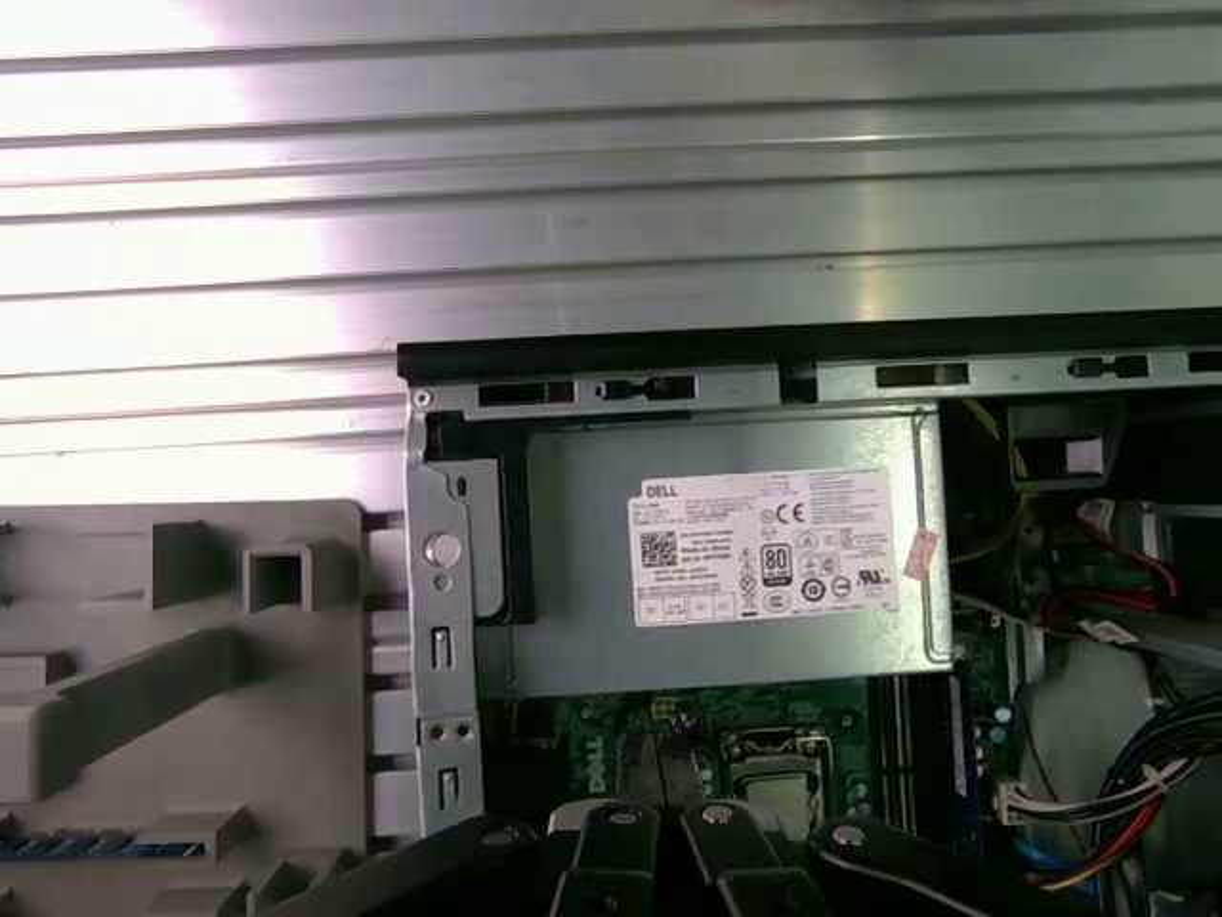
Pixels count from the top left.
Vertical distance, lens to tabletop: 37.5 cm
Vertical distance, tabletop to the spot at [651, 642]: 15.4 cm
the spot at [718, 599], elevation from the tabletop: 15.4 cm
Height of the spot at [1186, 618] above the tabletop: 9.2 cm
